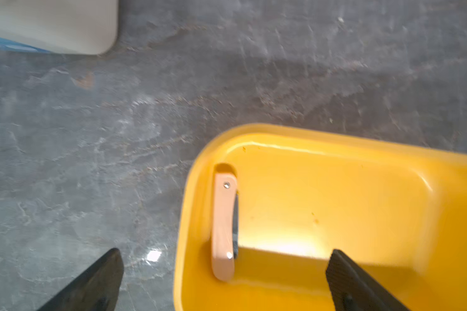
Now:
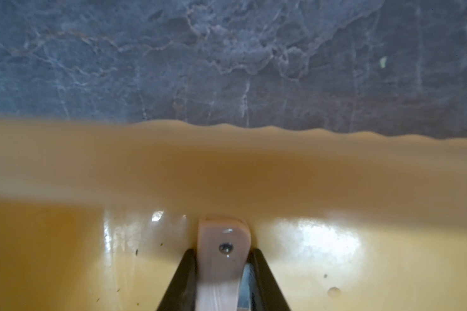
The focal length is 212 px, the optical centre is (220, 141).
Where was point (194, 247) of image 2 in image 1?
moved
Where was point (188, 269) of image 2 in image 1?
moved
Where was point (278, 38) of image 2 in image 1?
[293, 108]
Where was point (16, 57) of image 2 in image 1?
[190, 105]
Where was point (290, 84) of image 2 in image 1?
[297, 125]
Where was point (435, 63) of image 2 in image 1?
[349, 122]
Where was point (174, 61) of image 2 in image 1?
[253, 112]
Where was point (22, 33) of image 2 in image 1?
[195, 96]
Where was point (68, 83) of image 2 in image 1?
[209, 116]
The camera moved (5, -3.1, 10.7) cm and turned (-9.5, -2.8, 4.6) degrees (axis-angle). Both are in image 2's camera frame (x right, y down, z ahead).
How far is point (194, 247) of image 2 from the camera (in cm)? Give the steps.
In image 1: it moved, so can't triangulate
Estimated depth: about 9.0 cm
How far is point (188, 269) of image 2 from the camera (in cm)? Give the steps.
In image 1: it moved, so can't triangulate
Estimated depth: about 8.0 cm
